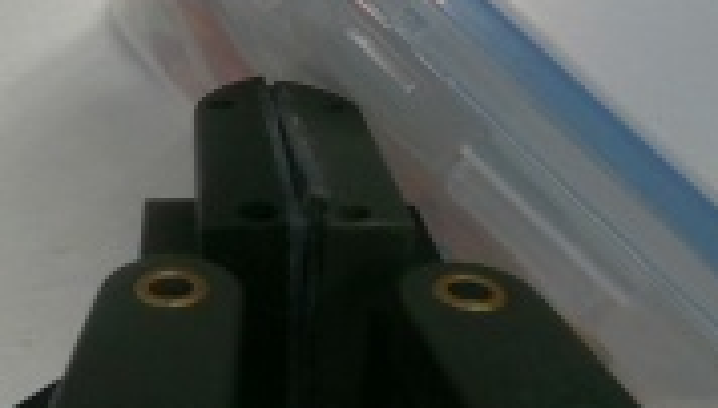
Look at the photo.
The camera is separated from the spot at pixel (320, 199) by 9 cm.
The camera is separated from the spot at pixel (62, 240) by 13 cm.
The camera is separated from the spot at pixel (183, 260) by 8 cm.
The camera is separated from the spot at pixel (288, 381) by 9 cm.
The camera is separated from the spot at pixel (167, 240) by 9 cm.
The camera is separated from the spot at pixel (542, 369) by 7 cm.
